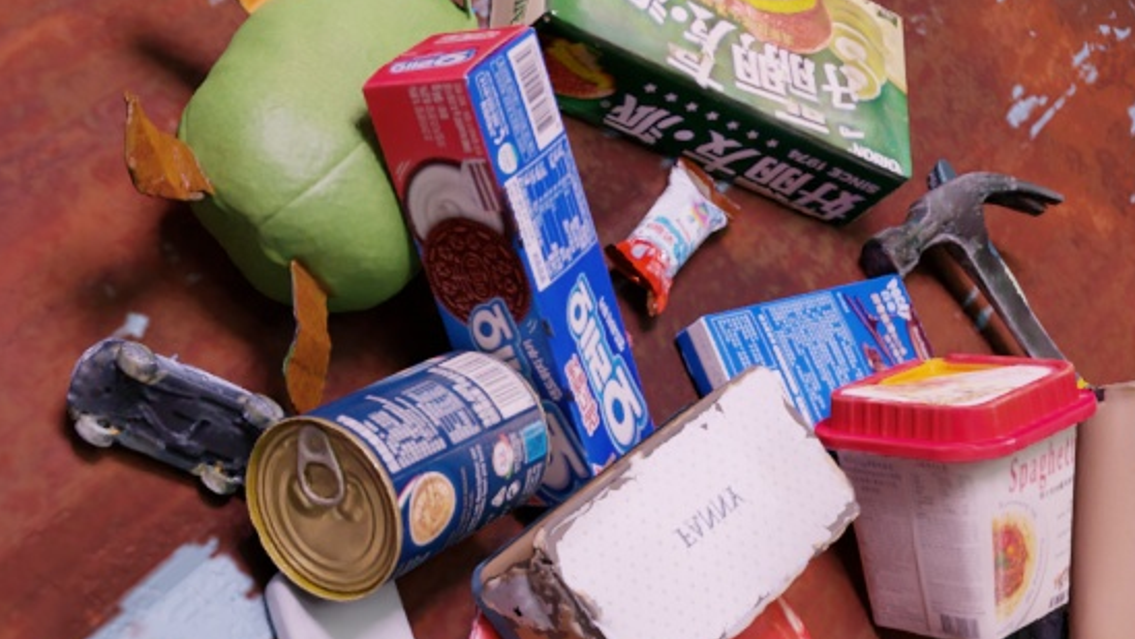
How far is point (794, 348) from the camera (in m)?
0.98
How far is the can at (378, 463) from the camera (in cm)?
77.7
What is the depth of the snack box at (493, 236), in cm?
81.1
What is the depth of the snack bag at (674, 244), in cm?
96.9
